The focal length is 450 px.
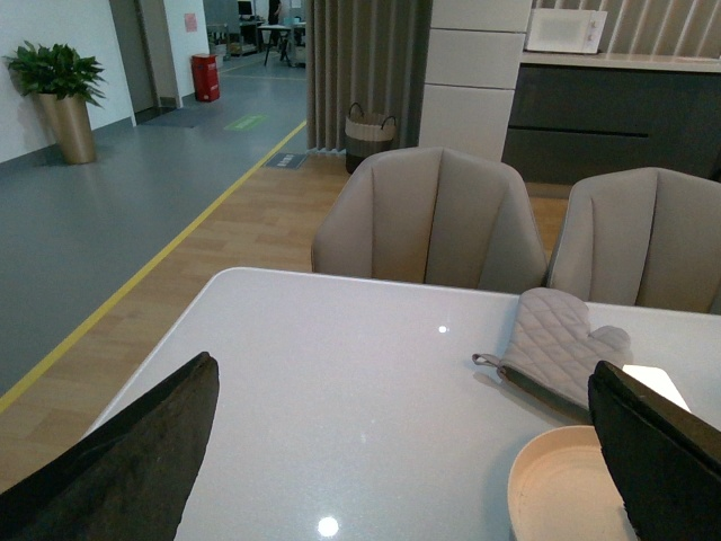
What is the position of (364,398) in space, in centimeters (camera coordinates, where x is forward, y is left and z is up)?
(56.2, -0.5, -15.2)

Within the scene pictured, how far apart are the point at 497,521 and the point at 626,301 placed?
25.00 inches

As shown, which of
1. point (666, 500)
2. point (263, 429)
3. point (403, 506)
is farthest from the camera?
point (263, 429)

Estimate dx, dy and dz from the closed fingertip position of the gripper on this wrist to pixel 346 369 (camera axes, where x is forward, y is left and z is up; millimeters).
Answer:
(507, 27, -103)

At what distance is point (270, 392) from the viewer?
1.855ft

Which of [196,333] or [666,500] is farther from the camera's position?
[196,333]

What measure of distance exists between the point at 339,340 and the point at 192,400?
0.578m

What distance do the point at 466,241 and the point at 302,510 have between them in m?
0.609

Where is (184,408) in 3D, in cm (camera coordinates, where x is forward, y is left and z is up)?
(8.3, 3.3, -2.4)

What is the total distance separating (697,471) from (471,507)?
0.418m

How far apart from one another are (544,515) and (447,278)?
554mm

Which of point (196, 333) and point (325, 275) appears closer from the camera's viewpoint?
point (196, 333)

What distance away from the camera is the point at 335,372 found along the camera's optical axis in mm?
602

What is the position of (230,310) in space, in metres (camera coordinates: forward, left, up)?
(0.720, 0.208, -0.054)

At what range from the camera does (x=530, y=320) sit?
66.0cm

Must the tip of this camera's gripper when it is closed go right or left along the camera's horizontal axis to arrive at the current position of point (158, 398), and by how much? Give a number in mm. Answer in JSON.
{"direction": "left", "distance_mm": 45}

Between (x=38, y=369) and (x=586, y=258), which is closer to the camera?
(x=586, y=258)

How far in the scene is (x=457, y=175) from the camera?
0.870 metres

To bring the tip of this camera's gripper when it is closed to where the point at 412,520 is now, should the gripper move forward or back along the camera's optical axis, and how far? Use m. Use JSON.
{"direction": "forward", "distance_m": 0.324}

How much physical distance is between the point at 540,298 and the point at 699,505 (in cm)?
68.5

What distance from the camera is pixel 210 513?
0.425 m

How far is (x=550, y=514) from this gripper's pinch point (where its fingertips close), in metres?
0.424

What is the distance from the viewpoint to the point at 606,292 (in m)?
0.872

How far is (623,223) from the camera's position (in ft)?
2.766

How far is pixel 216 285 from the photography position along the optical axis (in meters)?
0.781

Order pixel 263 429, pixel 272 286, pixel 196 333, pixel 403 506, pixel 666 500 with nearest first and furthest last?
pixel 666 500, pixel 403 506, pixel 263 429, pixel 196 333, pixel 272 286

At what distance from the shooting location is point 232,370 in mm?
601
